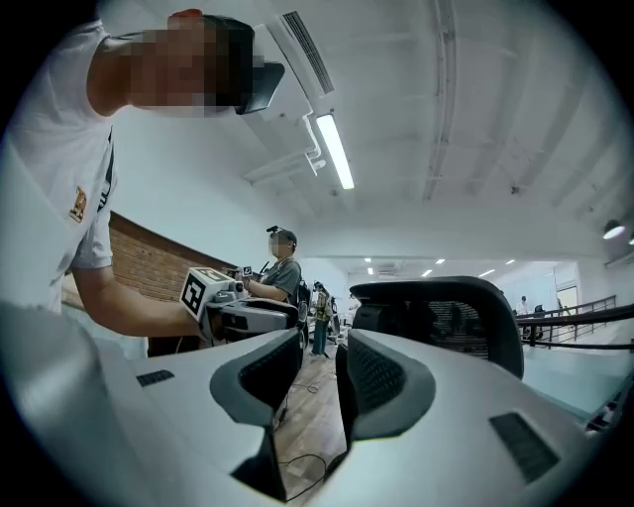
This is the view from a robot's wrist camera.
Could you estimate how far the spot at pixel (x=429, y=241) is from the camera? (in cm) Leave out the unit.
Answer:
322.3
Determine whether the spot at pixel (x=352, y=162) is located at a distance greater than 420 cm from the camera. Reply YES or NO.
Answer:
NO
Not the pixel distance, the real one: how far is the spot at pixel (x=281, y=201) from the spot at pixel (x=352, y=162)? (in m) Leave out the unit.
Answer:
1.924
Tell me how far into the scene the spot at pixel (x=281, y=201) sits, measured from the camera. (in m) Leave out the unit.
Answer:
3.648
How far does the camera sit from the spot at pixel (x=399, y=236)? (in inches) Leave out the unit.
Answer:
137.7
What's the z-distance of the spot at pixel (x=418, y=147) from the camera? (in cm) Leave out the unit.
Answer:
214.3
